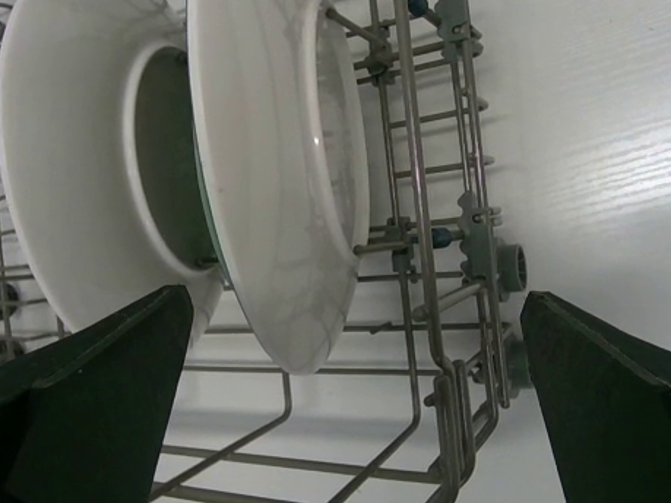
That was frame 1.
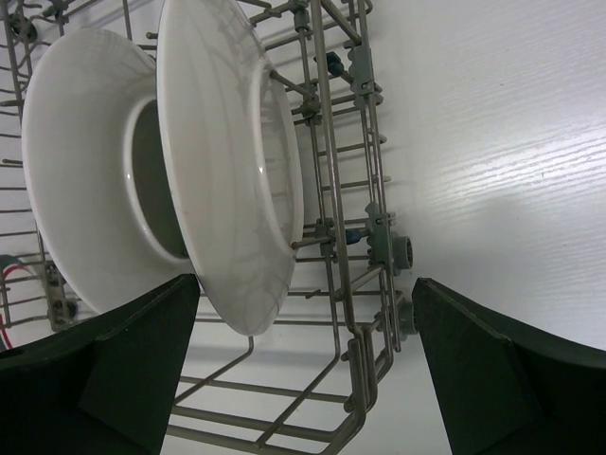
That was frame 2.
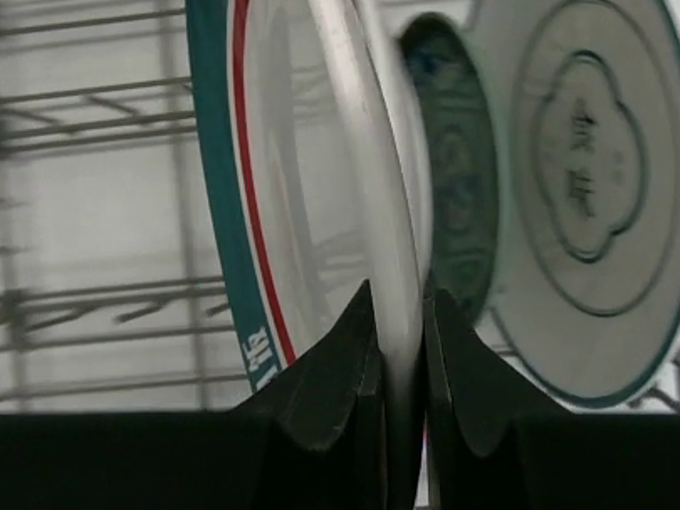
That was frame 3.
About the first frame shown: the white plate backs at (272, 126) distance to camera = 7 inches
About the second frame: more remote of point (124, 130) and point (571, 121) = point (571, 121)
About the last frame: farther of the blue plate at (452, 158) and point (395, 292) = the blue plate at (452, 158)
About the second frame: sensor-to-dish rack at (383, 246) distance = 10 inches
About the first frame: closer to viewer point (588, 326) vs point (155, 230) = point (588, 326)
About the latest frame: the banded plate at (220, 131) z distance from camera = 10 inches
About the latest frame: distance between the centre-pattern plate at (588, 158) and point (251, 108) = 5 inches
